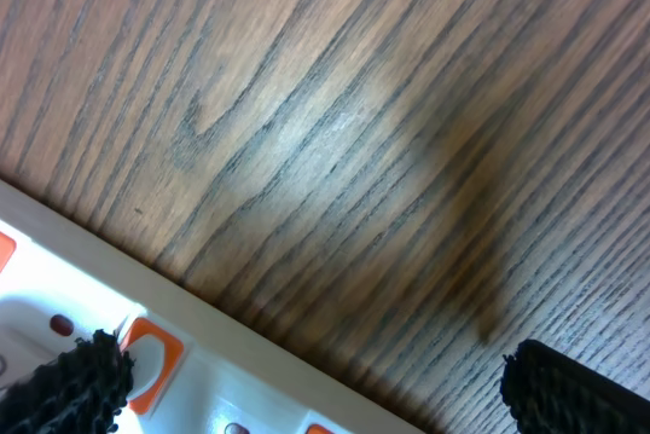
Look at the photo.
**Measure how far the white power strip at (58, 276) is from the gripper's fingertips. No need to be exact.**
7 centimeters.

